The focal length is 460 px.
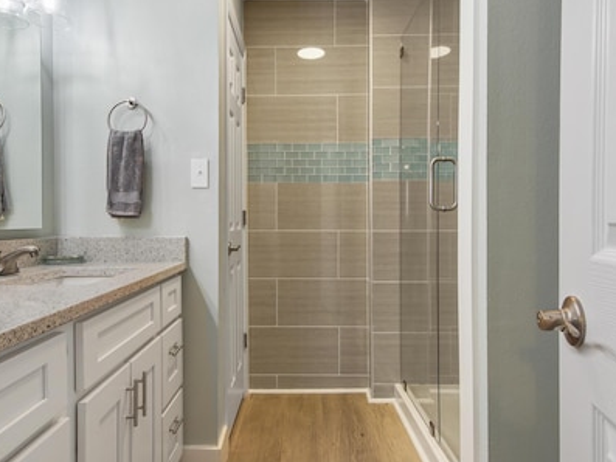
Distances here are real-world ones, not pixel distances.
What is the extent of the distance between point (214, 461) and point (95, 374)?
1.02 meters

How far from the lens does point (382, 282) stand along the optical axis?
2.79 metres

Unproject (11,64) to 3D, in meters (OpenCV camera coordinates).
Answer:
(-1.08, -0.61, 1.53)

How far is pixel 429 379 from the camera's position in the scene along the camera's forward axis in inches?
90.9

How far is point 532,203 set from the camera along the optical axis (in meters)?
1.20

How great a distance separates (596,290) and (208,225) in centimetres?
141

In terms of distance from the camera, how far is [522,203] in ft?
3.95

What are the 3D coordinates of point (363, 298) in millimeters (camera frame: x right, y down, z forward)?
(334, 418, 2920)

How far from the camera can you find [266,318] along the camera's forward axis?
9.41 feet

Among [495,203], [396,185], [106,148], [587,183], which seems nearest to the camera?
[587,183]

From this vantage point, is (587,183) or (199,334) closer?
(587,183)

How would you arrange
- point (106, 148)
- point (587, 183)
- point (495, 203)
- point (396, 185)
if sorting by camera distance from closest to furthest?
1. point (587, 183)
2. point (495, 203)
3. point (106, 148)
4. point (396, 185)

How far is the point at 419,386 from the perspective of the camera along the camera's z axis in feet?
7.99

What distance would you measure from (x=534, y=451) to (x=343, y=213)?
72.4 inches

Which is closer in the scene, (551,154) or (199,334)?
(551,154)

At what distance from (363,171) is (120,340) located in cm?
203

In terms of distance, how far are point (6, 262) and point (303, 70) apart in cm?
205

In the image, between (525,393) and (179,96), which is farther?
(179,96)

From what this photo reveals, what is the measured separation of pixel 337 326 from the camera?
2910 millimetres

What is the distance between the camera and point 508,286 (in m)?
1.21

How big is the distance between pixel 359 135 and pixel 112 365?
2170 millimetres

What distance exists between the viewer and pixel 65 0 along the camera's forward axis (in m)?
1.77

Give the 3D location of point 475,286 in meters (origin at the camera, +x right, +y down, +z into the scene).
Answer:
(0.43, 0.14, 1.26)
